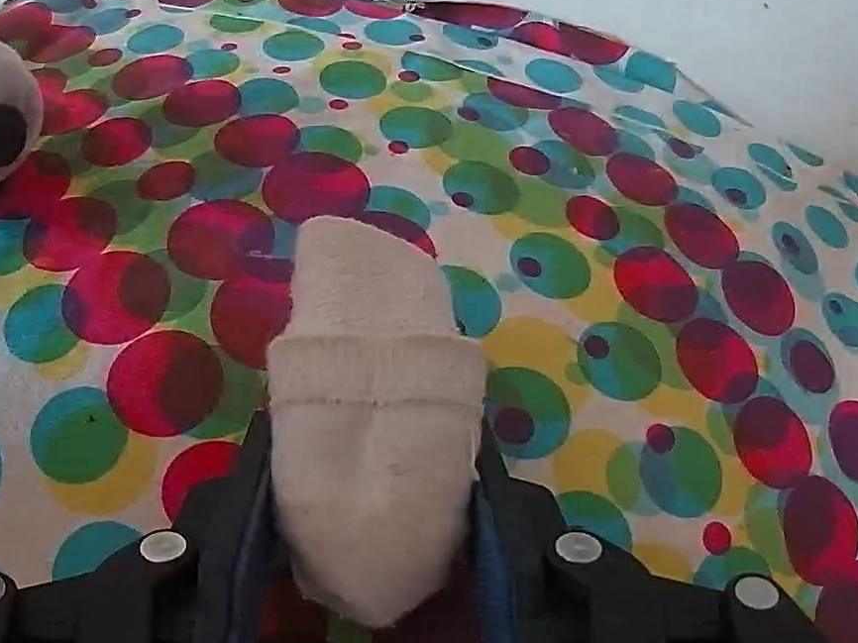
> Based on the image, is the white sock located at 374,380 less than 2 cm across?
no
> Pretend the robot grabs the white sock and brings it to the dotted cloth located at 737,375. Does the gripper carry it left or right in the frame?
right
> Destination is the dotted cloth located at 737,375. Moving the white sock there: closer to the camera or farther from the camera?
farther
